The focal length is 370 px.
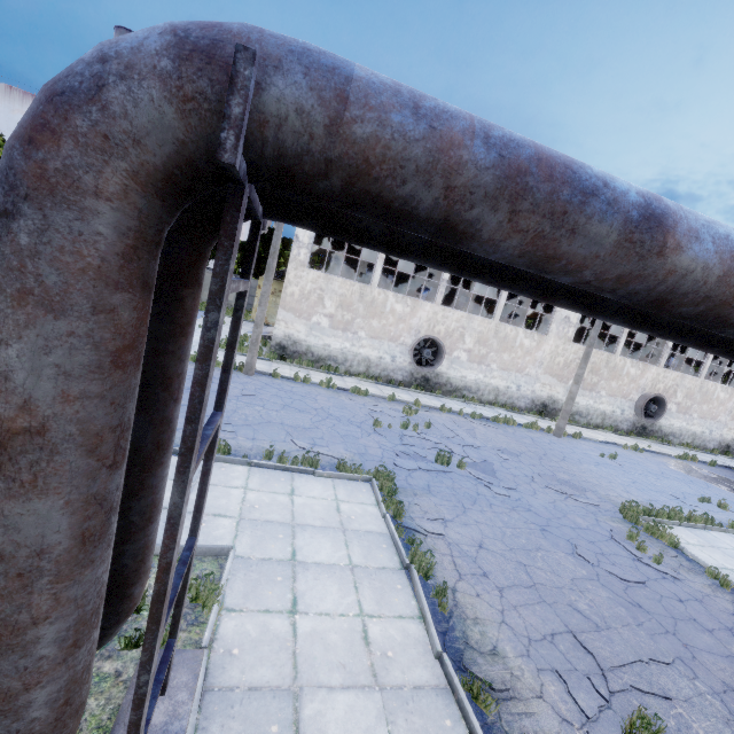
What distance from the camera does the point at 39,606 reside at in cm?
167

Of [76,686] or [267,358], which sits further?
[267,358]

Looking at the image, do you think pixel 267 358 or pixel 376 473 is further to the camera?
pixel 267 358

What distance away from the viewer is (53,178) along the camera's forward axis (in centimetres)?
131

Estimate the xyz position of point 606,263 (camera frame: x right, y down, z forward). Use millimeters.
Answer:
(1243, -540, 1908)

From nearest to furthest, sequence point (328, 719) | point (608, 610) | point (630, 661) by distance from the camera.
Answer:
1. point (328, 719)
2. point (630, 661)
3. point (608, 610)

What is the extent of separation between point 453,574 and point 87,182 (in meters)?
7.61

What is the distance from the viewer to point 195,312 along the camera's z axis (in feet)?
8.81

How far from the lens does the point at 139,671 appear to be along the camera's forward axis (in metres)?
2.06

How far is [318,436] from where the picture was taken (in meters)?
11.6

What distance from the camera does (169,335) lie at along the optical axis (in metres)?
2.51

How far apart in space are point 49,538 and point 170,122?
1.80 meters

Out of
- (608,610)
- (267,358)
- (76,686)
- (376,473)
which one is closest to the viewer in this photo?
(76,686)

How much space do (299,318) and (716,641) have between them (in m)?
18.9

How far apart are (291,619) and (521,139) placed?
19.3 feet

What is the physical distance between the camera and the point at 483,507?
386 inches

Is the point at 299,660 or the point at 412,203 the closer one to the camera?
the point at 412,203

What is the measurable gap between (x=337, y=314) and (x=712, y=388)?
29.3m

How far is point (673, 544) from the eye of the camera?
33.9ft

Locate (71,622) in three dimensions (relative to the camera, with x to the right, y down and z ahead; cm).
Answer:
(-145, 125, 180)

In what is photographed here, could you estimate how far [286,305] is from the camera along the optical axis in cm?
2034

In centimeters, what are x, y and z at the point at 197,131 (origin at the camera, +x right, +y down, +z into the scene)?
(-65, -90, 140)

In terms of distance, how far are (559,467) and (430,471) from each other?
7155 mm
